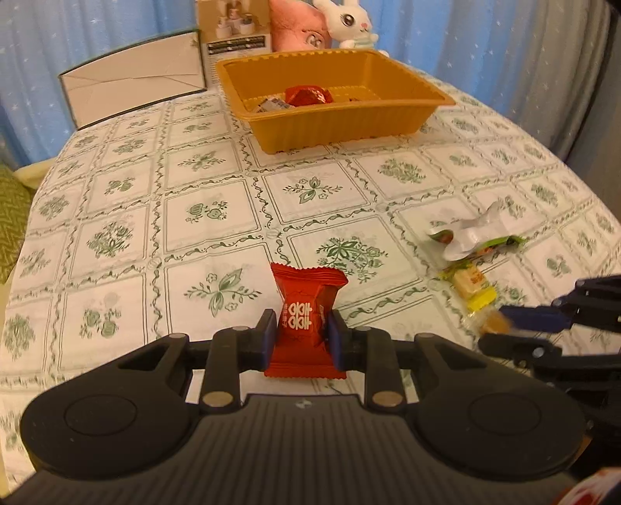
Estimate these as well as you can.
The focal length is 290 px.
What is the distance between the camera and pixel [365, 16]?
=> Around 45.2 cm
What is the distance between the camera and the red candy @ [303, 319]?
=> Around 13.7 cm
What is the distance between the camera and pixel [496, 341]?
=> Around 14.8 cm
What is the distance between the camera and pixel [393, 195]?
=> Around 26.6 cm
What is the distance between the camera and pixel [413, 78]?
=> Around 34.4 cm
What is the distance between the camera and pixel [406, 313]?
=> Around 18.7 cm
